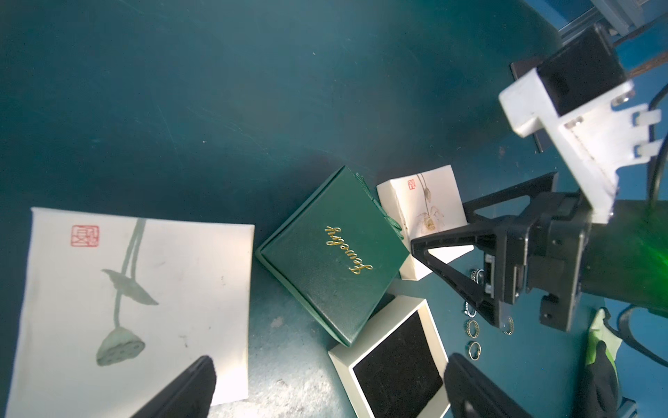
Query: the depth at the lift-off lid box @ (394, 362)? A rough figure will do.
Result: Roughly 0.18 m from the viewpoint.
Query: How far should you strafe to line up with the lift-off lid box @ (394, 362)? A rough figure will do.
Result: My estimate is 0.05 m right.
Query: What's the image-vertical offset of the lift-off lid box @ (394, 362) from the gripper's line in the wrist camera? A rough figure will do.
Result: The lift-off lid box @ (394, 362) is 0.09 m down.
